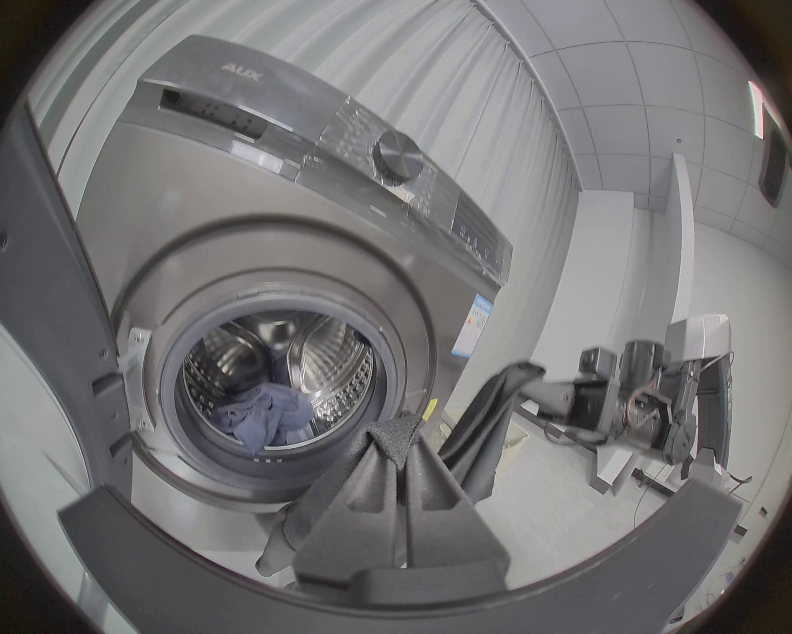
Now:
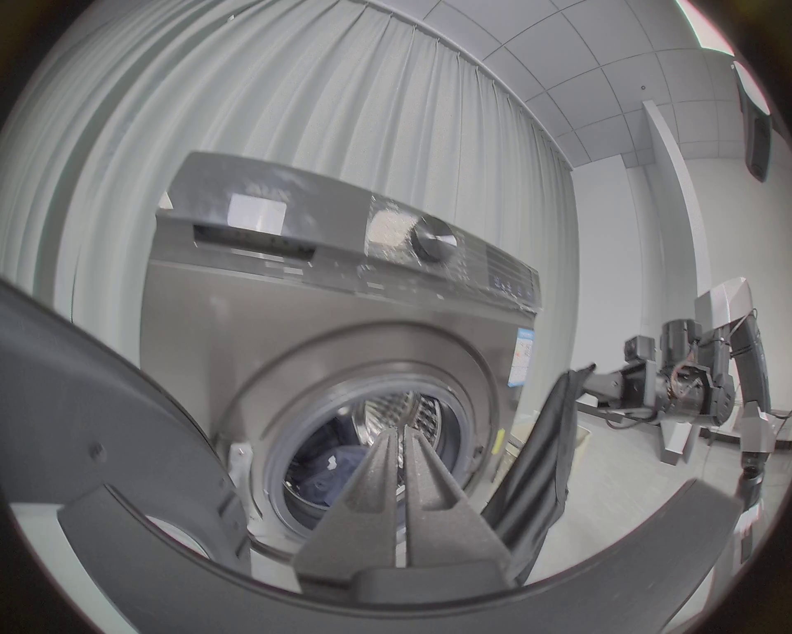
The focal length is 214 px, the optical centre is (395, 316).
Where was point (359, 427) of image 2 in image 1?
[292, 367]
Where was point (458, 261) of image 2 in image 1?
[423, 191]
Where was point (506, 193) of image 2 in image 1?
[509, 185]
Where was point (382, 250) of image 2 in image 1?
[335, 146]
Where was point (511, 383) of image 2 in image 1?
[456, 351]
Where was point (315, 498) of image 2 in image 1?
[227, 428]
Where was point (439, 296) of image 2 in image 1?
[391, 218]
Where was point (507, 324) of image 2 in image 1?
[464, 283]
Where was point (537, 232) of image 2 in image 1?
[528, 233]
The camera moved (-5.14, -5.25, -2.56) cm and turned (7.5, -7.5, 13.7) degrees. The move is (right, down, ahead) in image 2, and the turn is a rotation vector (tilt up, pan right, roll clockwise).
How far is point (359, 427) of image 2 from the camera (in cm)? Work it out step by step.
In image 1: (292, 367)
Lens distortion: too large to triangulate
Estimated depth ≈ 53.9 cm
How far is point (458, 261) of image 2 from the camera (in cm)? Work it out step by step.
In image 1: (423, 191)
Lens distortion: too large to triangulate
Estimated depth ≈ 26.9 cm
